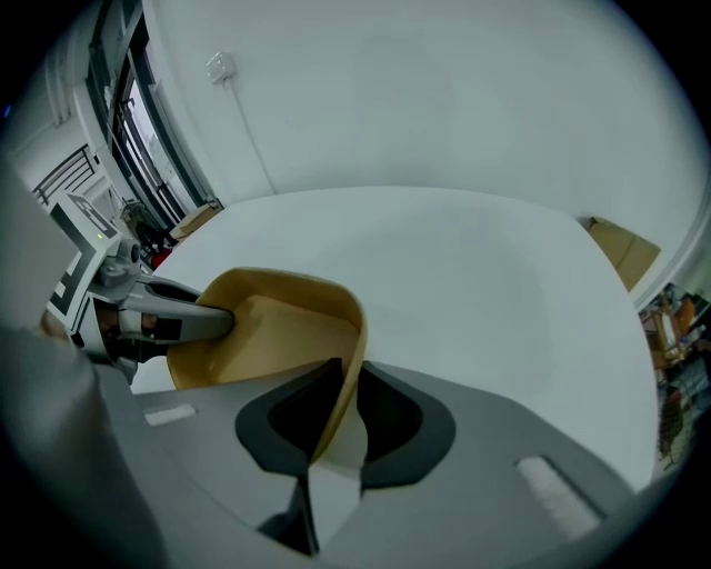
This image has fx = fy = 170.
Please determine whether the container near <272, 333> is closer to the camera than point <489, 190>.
yes
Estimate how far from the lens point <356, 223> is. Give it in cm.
26cm
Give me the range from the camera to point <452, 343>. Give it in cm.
11cm
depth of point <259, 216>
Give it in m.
0.41m
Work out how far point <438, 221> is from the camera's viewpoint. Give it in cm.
22cm
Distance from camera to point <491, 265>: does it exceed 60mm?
yes
